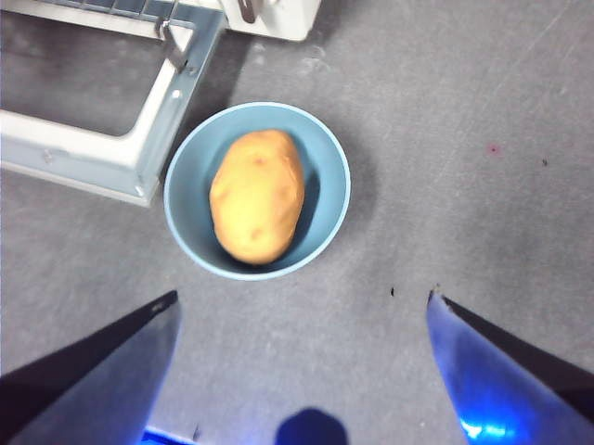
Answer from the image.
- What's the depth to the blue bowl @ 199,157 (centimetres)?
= 30
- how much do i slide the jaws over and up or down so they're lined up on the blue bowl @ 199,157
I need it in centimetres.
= left by 7 / up by 1
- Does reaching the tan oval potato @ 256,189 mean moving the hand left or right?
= left
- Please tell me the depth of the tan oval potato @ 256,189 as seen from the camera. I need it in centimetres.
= 27
